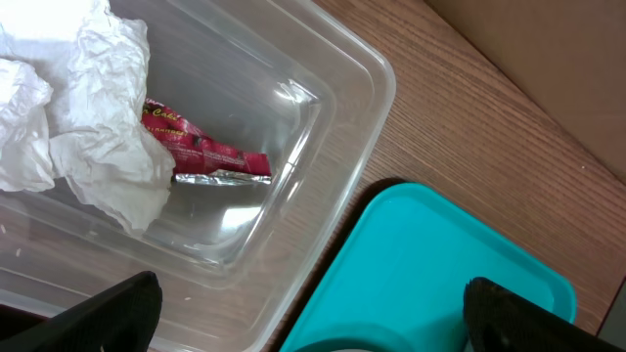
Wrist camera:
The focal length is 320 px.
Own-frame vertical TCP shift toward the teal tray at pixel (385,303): Down
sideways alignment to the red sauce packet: Left by 0.07 m
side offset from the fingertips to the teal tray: Right by 0.07 m
